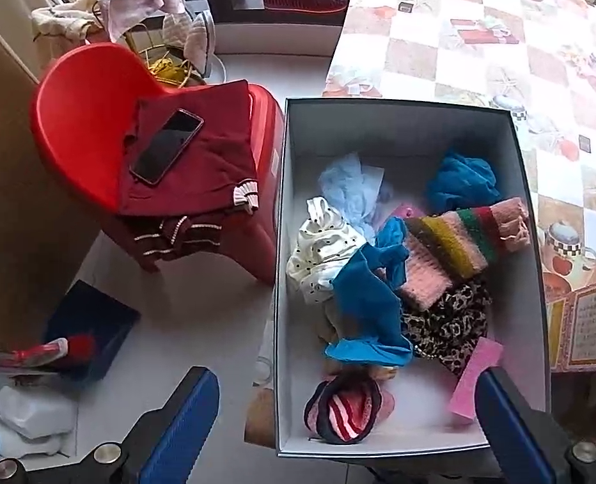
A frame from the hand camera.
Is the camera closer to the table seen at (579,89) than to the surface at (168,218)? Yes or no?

Yes

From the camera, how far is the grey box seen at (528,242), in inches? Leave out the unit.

10.7

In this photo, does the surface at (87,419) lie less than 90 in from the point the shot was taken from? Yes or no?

Yes

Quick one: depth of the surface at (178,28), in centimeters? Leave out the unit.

95.0

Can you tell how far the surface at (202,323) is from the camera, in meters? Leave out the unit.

0.928

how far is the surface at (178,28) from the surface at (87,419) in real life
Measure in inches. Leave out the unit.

42.8

